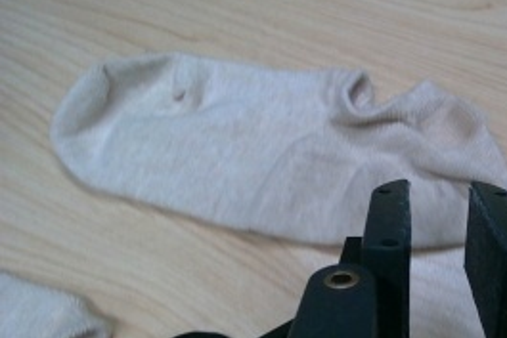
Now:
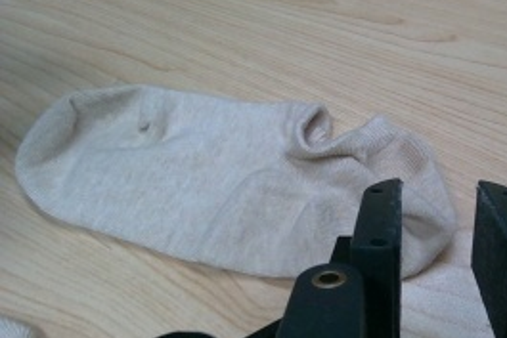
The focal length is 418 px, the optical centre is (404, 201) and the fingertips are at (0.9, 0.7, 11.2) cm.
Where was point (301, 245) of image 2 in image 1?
[355, 211]
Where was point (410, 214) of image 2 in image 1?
[467, 179]
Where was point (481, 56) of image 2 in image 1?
out of view
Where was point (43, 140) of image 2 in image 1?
[77, 109]
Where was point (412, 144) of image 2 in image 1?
[462, 108]
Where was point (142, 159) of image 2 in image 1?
[181, 127]
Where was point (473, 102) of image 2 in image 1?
out of view
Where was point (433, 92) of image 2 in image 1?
[474, 59]
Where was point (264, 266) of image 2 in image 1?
[318, 233]
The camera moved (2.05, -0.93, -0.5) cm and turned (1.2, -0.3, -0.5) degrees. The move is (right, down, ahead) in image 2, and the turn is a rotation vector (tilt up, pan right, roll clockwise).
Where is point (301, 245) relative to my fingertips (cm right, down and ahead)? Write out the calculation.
Same point in image 1: (355, 211)
Lens distortion: small
Without the rotation = (355, 211) rotated by (-1.2, 0.3, 0.5) degrees = (357, 219)
Shift in x = 357 − 301 = 56 px
Pixels from centre = 357 − 404 = -47 px
Depth = (focal length × move right − pixels from centre × move ahead) ÷ shift = (418 × 2.05 − (-47) × (-0.5)) ÷ 56 = (856.9 − 23.5) ÷ 56 = 833.4 ÷ 56 = 14.9 cm
Right of the camera = (x − centre x) × depth ÷ focal length = (301 − 404) × 14.9 ÷ 418 = -3.7 cm
Down from the camera = (y − centre y) × depth ÷ focal length = (245 − 201) × 14.9 ÷ 418 = 1.6 cm
Offset = (right, down, depth) − fingertips = (-3.7, 1.6, 14.9) − (0.9, 0.7, 11.2) = (-4.6, 0.9, 3.7) cm
Between the fingers? no
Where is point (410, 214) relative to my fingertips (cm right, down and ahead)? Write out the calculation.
Same point in image 1: (467, 179)
Lens distortion: small
Without the rotation = (467, 179) rotated by (-1.2, 0.3, 0.5) degrees = (469, 188)
Shift in x = 469 − 410 = 59 px
Pixels from centre = 469 − 404 = 65 px
Depth = (focal length × move right − pixels from centre × move ahead) ÷ shift = (418 × 2.05 − 65 × (-0.5)) ÷ 59 = (856.9 − (-32.5)) ÷ 59 = 889.4 ÷ 59 = 15.1 cm
Right of the camera = (x − centre x) × depth ÷ focal length = (410 − 404) × 15.1 ÷ 418 = 0.2 cm
Down from the camera = (y − centre y) × depth ÷ focal length = (214 − 201) × 15.1 ÷ 418 = 0.5 cm
Offset = (right, down, depth) − fingertips = (0.2, 0.5, 15.1) − (0.9, 0.7, 11.2) = (-0.7, -0.2, 3.9) cm
Between the fingers? no
